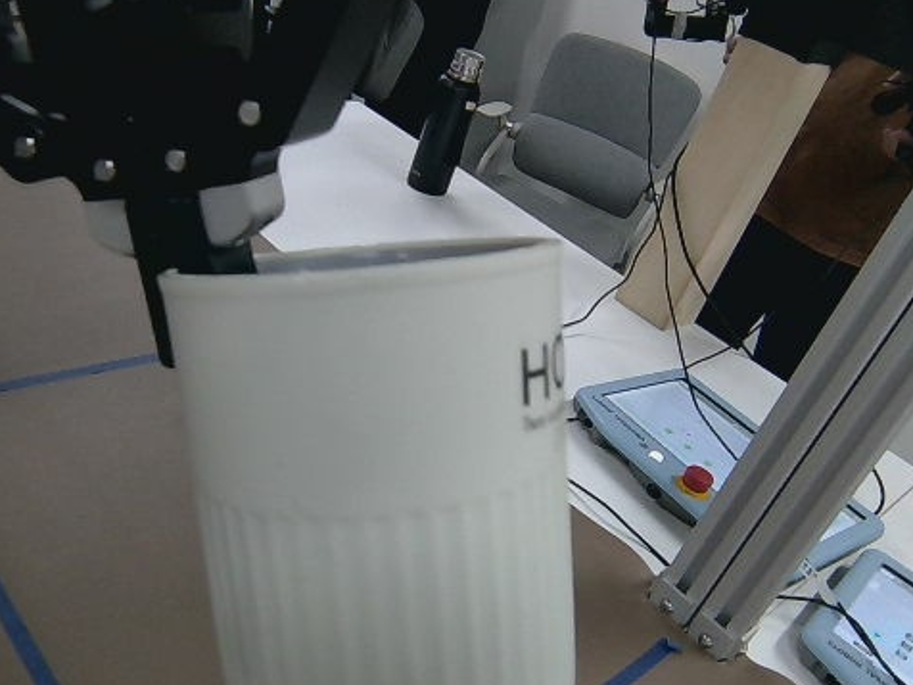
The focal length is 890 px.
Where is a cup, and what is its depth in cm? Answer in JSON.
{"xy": [376, 405], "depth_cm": 15.9}
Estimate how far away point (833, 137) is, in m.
1.427
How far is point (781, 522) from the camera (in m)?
0.547
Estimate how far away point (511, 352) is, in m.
0.167
